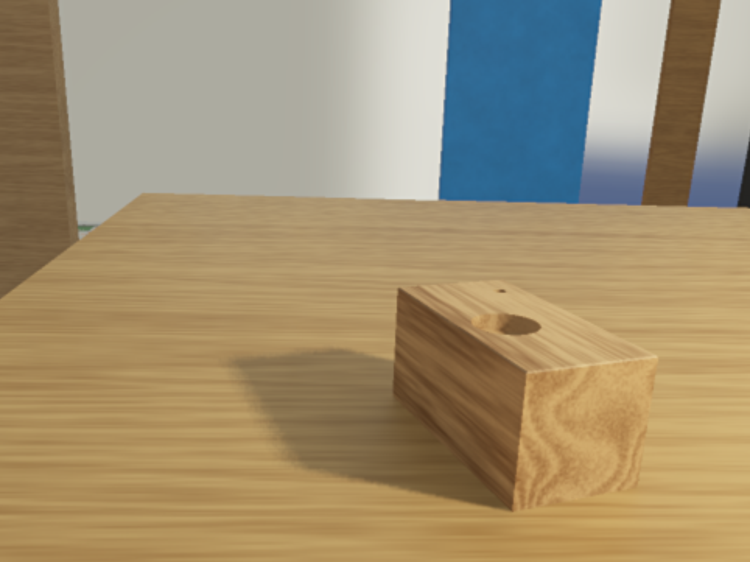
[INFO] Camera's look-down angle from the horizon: 15°
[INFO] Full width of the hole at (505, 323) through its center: 2.3 cm
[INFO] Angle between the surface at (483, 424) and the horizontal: 90°
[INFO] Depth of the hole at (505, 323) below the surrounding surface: 0.6 cm
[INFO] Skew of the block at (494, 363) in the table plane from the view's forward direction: 22°
